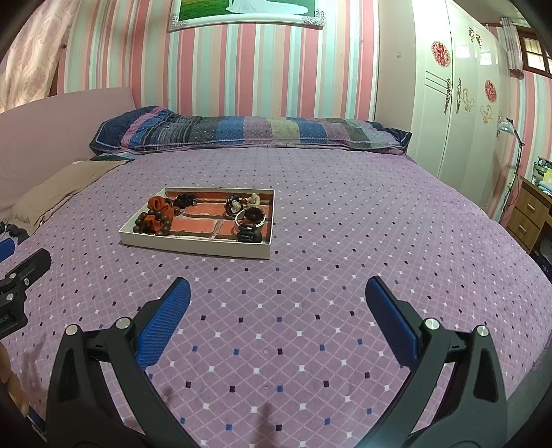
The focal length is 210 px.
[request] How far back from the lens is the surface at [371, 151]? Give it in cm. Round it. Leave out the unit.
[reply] 127
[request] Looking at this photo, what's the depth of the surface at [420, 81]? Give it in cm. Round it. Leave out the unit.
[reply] 100
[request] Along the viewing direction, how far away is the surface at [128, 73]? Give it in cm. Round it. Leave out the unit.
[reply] 131
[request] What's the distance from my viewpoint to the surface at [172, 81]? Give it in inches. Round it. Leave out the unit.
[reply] 57
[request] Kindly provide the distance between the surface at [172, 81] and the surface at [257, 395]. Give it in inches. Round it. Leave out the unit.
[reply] 83
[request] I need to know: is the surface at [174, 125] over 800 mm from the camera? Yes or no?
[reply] Yes
